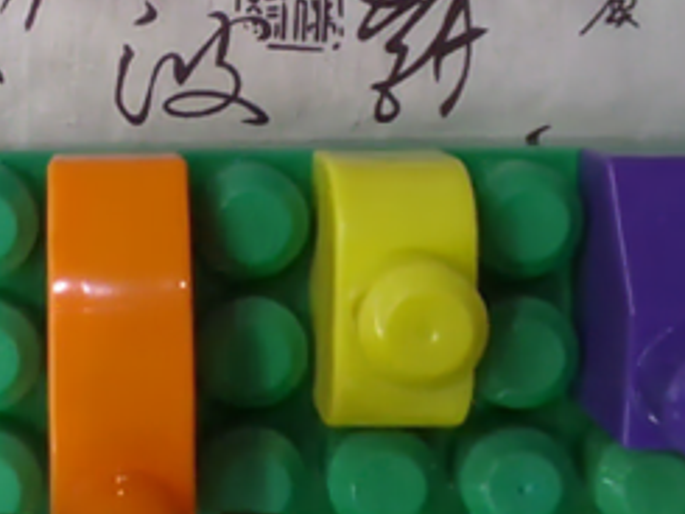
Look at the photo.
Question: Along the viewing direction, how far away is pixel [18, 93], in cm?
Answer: I'd estimate 31.5 cm.

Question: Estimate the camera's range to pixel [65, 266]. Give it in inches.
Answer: It's roughly 10.7 in from the lens.

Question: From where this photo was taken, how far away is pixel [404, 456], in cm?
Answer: Somewhere near 30.4 cm.

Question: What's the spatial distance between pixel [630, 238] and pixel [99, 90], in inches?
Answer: Approximately 5.2 in.

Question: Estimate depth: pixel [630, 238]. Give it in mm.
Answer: The camera is 299 mm from pixel [630, 238].

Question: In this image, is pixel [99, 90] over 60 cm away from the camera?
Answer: No.

